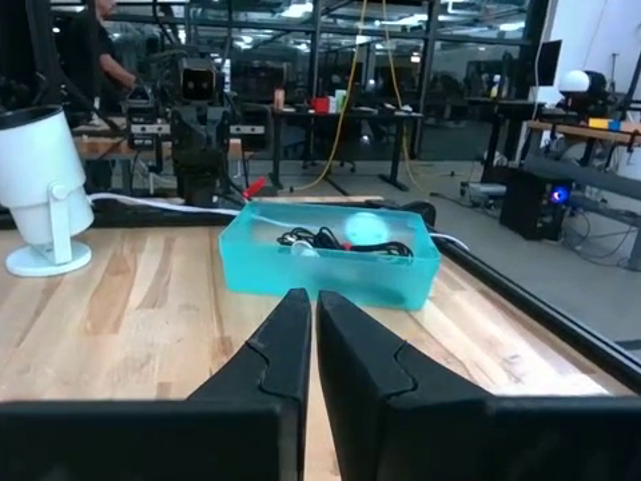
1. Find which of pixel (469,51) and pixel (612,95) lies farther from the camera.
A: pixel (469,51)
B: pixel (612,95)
A: pixel (469,51)
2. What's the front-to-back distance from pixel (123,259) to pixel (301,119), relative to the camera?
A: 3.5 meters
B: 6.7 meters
A: 3.5 meters
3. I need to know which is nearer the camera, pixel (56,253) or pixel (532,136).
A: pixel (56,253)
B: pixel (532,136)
A: pixel (56,253)
